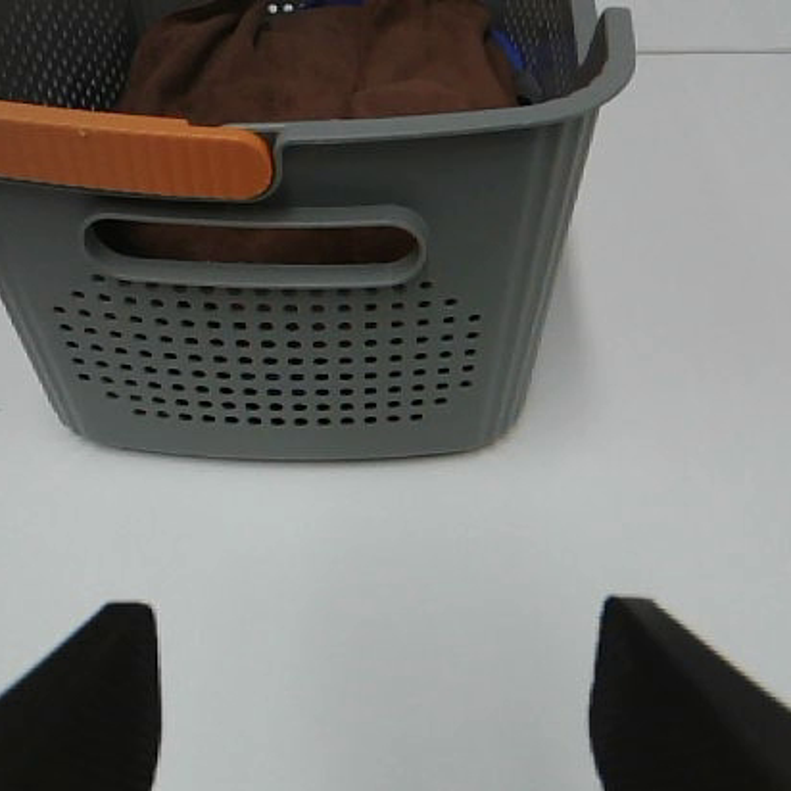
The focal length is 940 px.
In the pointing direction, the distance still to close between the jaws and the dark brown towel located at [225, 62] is 41cm.
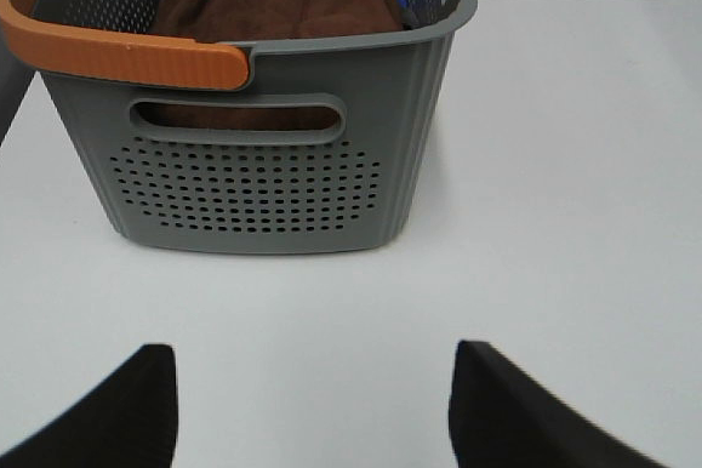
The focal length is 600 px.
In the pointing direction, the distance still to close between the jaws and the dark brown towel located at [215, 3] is 41cm.
